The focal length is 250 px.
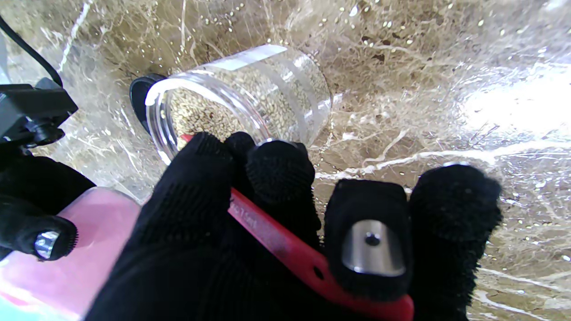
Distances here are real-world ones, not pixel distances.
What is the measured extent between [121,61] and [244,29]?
16.6 centimetres

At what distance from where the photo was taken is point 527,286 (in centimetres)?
19.3

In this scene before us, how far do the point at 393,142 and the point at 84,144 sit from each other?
483 millimetres

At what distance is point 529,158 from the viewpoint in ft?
0.474

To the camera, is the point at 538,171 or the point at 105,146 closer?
the point at 538,171

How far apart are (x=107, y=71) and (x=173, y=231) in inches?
12.08

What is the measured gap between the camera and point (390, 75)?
0.505 feet

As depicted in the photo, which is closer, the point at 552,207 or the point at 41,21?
the point at 552,207

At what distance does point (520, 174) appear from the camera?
0.151 meters

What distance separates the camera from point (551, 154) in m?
0.138

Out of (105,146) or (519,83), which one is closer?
(519,83)

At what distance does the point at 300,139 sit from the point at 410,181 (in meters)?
0.098

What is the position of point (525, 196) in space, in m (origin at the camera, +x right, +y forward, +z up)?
(0.157, 0.157, -0.024)

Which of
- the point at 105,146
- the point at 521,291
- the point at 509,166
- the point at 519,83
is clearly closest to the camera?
the point at 519,83

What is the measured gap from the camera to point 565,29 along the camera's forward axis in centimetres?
11.0

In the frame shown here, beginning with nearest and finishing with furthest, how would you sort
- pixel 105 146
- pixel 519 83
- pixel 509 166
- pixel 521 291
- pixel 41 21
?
pixel 519 83 → pixel 509 166 → pixel 521 291 → pixel 41 21 → pixel 105 146

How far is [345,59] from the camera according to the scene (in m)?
0.161

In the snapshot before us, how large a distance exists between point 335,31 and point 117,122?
31.1 centimetres

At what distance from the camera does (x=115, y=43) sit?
25.3 centimetres

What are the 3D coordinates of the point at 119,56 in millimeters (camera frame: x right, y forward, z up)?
(-175, 261, 109)

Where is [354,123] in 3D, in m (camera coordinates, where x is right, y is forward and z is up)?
(0.051, 0.183, 0.027)

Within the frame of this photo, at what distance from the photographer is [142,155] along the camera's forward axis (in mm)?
345

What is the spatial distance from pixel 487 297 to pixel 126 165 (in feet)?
1.564
